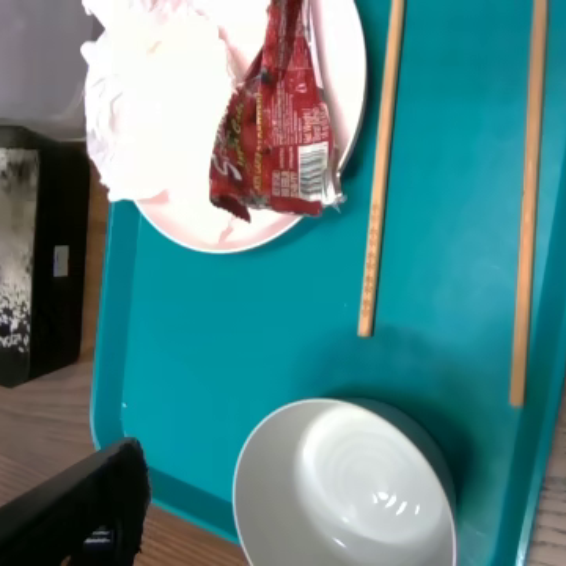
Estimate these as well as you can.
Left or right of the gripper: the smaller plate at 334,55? left
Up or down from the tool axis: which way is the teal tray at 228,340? down
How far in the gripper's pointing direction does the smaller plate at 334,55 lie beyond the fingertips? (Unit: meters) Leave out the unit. 0.230
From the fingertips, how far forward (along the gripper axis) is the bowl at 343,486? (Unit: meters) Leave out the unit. 0.144
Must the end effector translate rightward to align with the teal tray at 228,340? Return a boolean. False
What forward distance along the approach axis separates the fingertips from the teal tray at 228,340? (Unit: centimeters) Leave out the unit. 20.9
